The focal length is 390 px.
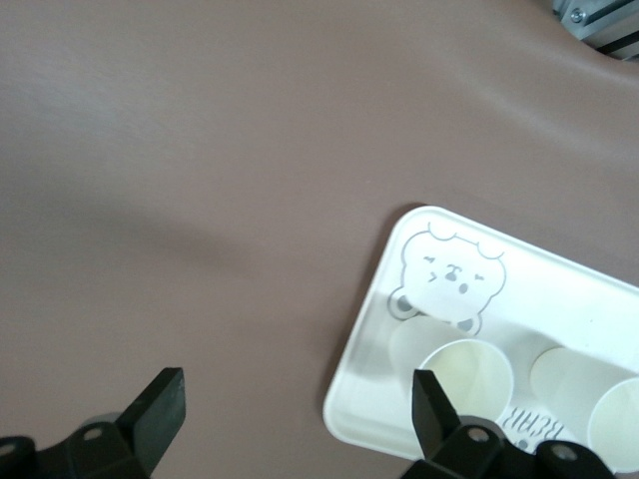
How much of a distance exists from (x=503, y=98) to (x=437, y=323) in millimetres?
202

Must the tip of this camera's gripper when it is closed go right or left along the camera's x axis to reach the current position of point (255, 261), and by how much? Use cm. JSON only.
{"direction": "left", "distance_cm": 4.6}

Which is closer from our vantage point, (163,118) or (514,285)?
(163,118)

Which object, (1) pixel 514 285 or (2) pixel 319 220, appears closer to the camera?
(2) pixel 319 220

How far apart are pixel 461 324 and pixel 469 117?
0.183 metres

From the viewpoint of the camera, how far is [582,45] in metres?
0.332

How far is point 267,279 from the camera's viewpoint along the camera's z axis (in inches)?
12.82

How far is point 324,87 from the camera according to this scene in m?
0.312

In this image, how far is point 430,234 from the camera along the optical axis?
0.334 m

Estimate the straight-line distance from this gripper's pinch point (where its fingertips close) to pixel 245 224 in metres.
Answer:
0.180

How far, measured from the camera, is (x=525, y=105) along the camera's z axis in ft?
1.098

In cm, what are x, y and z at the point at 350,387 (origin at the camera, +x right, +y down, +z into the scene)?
(2.5, 12.8, 34.3)

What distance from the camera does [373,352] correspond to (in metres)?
0.341

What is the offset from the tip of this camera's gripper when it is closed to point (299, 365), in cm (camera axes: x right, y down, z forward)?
(-1.0, 4.4, 17.4)

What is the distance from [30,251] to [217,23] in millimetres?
230

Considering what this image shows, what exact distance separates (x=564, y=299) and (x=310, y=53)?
1.043 ft

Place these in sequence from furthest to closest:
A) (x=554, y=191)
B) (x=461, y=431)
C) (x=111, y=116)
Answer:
(x=554, y=191), (x=111, y=116), (x=461, y=431)

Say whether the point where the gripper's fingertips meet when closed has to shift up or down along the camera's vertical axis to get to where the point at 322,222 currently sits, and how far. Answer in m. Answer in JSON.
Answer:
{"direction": "up", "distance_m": 0.081}

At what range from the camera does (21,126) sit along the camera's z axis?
11.34 inches

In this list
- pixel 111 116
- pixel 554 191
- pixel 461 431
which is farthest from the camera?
pixel 554 191

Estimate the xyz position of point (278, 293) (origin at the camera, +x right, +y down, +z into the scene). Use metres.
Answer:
(-0.038, 0.042, 0.328)

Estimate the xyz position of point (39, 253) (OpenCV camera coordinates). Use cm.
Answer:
(-22.2, 0.8, 30.0)

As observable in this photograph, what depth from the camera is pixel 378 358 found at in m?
0.343

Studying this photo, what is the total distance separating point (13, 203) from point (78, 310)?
95mm

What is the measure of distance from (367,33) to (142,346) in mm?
316

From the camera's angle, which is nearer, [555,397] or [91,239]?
[91,239]

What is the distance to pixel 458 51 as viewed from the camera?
0.322 metres
